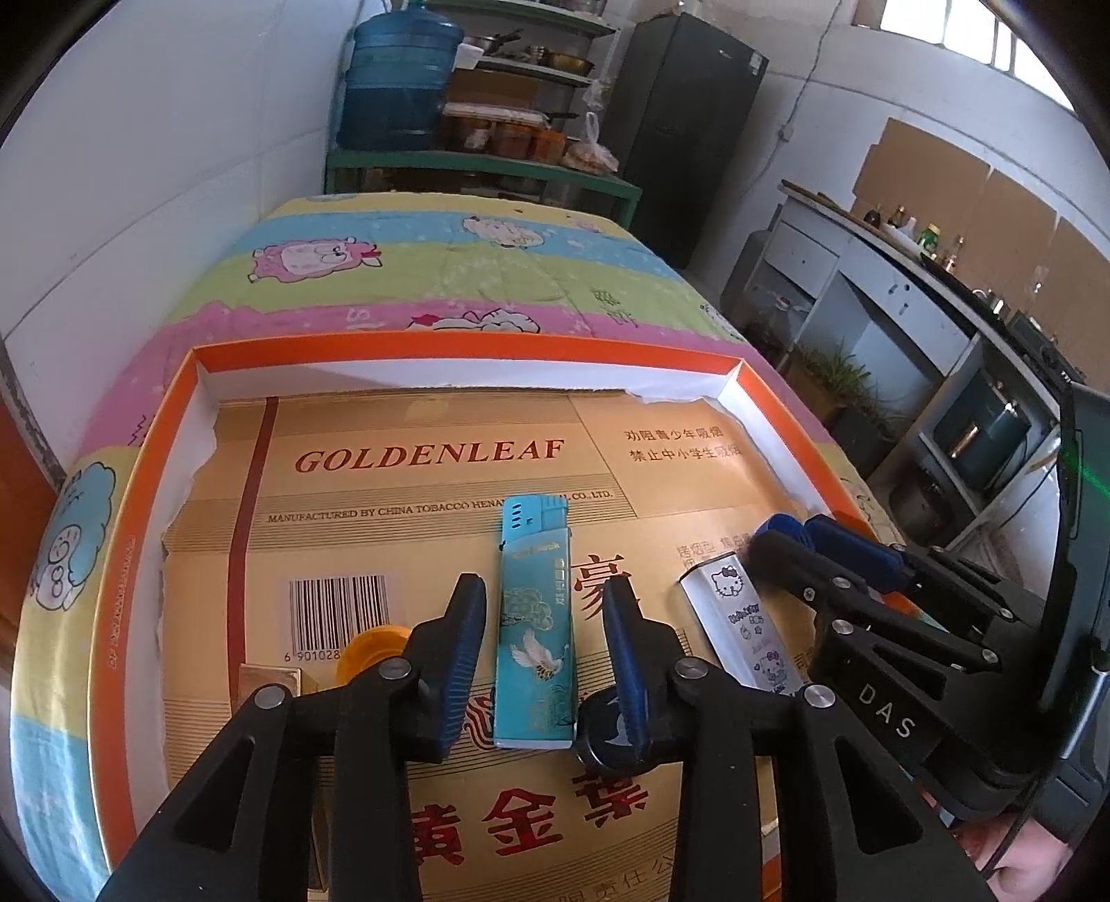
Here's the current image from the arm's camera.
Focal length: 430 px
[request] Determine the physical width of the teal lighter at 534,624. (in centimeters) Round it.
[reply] Approximately 2cm.
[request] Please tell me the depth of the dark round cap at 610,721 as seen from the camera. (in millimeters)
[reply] Approximately 106mm.
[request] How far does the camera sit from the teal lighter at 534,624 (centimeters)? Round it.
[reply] Approximately 12cm.
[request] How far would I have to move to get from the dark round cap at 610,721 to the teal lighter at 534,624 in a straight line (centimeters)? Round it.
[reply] Approximately 4cm.
